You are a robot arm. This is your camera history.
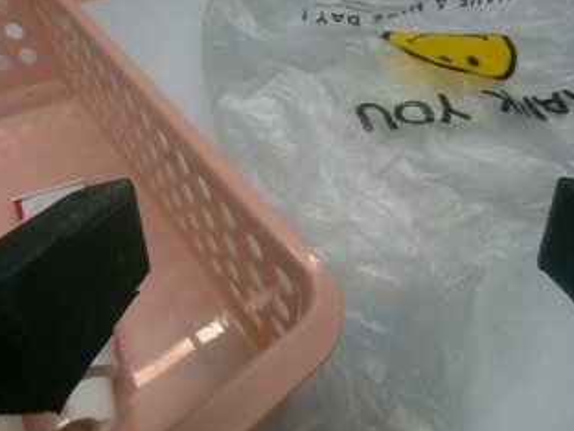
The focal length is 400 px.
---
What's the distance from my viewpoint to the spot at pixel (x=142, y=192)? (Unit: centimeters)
22.3 cm
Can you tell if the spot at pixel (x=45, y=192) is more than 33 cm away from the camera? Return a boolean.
false
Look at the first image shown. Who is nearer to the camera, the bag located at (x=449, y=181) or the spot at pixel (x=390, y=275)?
the spot at pixel (x=390, y=275)
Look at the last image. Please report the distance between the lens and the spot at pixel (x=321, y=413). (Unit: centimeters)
15.7 cm
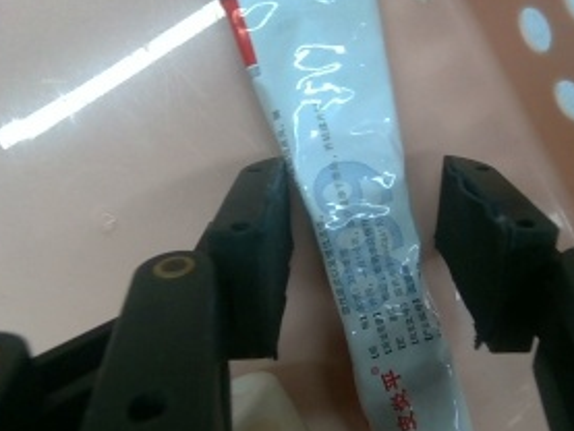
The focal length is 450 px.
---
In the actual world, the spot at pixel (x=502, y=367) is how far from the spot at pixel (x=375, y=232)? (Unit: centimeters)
5.5 cm
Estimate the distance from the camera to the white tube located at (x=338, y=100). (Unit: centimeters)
8.8 cm
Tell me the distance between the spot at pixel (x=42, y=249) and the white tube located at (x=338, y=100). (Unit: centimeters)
7.8 cm
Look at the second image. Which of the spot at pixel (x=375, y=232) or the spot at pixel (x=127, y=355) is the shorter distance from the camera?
the spot at pixel (x=127, y=355)
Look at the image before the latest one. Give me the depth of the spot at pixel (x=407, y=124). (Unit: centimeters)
26.2 cm
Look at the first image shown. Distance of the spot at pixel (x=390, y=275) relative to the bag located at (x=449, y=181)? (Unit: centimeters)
7.9 cm
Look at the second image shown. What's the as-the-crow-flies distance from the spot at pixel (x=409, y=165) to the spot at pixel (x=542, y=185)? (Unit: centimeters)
3.2 cm
